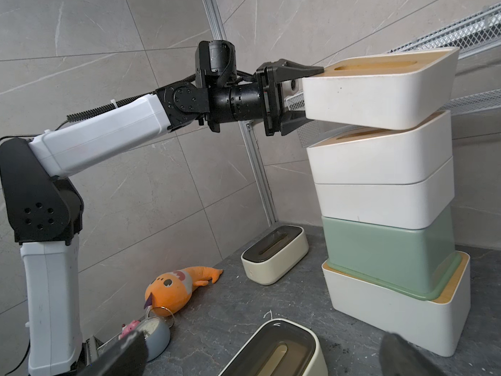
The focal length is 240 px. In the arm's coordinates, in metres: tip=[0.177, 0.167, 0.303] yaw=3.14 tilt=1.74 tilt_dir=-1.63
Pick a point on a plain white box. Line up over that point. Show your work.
Plain white box: at (381, 200)
Where the gripper would land: below the picture
Error right in the picture ≈ 0.148 m
Error up in the picture ≈ 0.246 m
Picture right, in the arm's axes = (cos(yaw), sin(yaw)) = (cos(3.14), sin(3.14)) = (-1.000, 0.002)
Picture up, in the arm's axes = (-sin(yaw), cos(yaw)) = (-0.002, -1.000)
Move = error right × picture right + error up × picture up = 0.148 × (-1.000, 0.002) + 0.246 × (-0.002, -1.000) = (-0.148, -0.246) m
Target = tip + move = (0.177, 0.167) + (-0.148, -0.246) = (0.029, -0.079) m
Distance to move = √((-0.148)² + (-0.246)²) = 0.287 m
Lined up already (within 0.02 m)? 0.287 ≥ 0.02, so no
